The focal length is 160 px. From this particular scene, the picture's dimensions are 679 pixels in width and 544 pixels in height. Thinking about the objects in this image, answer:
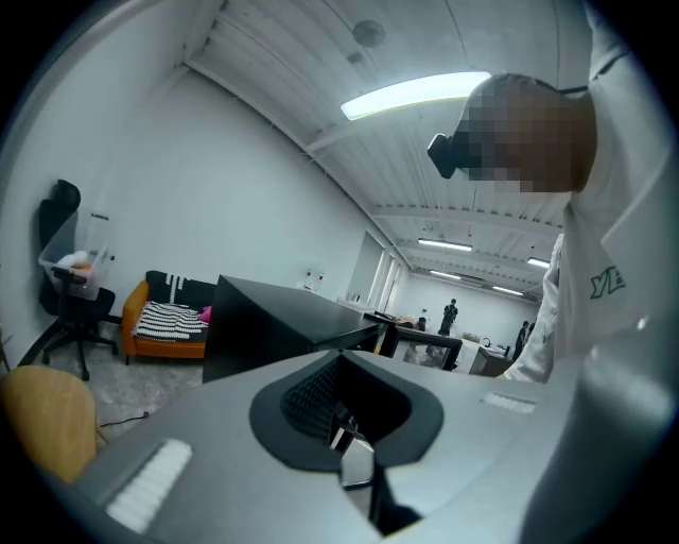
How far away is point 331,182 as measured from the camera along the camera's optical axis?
2.525 m

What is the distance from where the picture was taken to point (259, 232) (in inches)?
73.28

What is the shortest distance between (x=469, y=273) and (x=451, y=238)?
1735 millimetres

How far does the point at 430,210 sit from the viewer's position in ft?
8.345

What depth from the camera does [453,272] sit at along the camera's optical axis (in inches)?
169.57

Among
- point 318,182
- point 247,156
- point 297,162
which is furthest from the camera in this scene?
point 318,182

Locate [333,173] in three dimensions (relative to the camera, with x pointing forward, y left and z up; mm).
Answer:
(2296, 77, 1540)

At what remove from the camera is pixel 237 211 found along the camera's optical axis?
1.606 metres

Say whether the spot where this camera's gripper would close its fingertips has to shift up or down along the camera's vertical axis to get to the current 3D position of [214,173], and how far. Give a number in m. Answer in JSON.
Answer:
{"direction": "up", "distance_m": 1.100}

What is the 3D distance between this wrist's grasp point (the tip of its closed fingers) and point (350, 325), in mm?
211

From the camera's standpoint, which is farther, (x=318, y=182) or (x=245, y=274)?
(x=318, y=182)

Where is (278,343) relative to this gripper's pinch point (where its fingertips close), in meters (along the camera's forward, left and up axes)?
(0.096, 0.092, -0.048)

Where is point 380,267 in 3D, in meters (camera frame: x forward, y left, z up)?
(4.486, -1.193, 0.121)

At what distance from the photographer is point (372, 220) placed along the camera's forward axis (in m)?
3.528

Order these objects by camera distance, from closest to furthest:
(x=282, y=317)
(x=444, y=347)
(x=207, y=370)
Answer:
(x=282, y=317) → (x=207, y=370) → (x=444, y=347)

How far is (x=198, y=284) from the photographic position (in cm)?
134.2

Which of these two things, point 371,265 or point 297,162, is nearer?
point 297,162

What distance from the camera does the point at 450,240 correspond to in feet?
11.191

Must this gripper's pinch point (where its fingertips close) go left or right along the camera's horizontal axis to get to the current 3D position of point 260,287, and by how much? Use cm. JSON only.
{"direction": "left", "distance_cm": 21.4}

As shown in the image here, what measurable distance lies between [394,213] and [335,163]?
4.793 ft

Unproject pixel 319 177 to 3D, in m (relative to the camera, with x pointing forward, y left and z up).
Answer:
(2.338, 0.298, 1.493)

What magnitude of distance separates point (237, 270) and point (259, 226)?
0.603 metres

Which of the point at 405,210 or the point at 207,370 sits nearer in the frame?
the point at 207,370

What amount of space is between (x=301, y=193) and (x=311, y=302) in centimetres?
217.7

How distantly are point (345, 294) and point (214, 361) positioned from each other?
127.34 inches

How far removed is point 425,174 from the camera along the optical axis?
1871 millimetres

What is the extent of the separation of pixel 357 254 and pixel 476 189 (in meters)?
2.487
